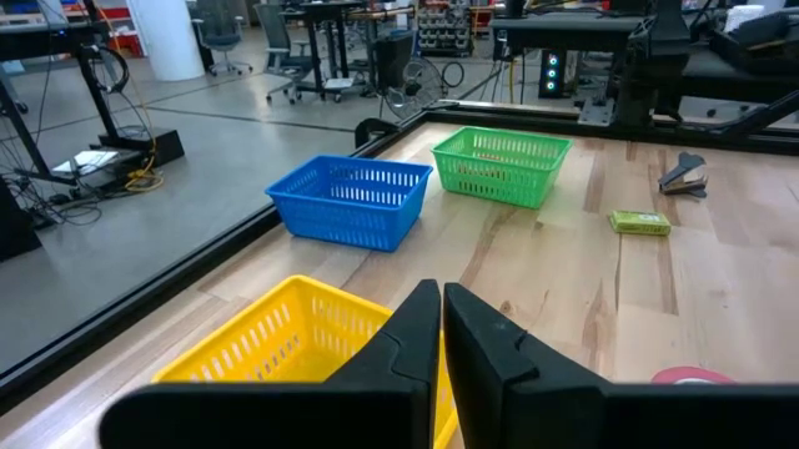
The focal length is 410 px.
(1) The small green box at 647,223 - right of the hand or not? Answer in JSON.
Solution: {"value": true}
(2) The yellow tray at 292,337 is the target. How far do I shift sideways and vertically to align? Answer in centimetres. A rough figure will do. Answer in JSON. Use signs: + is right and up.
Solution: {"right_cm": -10, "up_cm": -13}
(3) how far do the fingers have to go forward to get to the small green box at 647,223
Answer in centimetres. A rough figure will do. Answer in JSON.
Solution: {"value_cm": 34}
